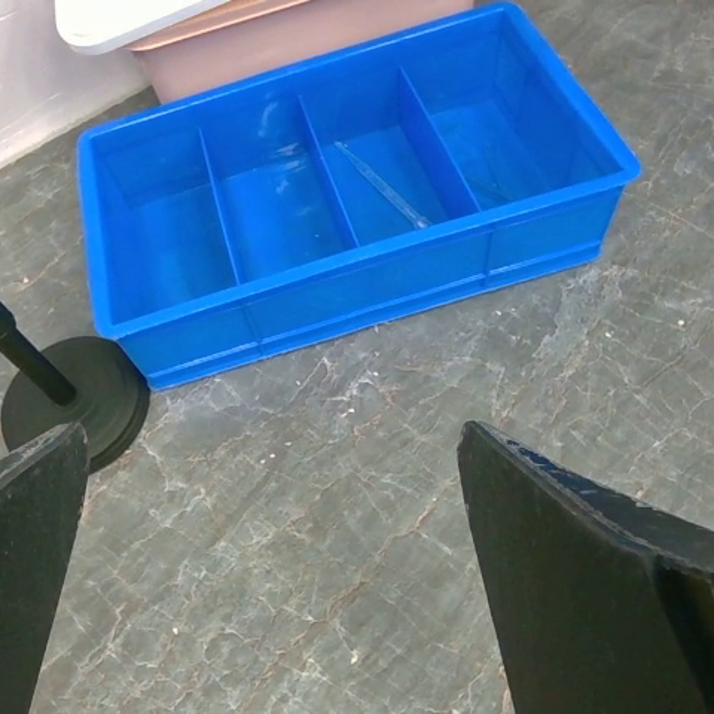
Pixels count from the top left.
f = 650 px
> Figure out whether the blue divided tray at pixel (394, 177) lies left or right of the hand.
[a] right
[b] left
[a]
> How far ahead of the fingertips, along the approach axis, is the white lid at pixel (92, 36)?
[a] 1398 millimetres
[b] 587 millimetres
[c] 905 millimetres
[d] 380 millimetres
[d]
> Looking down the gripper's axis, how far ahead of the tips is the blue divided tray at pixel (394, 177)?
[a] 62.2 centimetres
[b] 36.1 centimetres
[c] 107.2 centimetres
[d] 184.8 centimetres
[b]
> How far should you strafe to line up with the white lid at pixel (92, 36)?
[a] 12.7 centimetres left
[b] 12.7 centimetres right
[a]
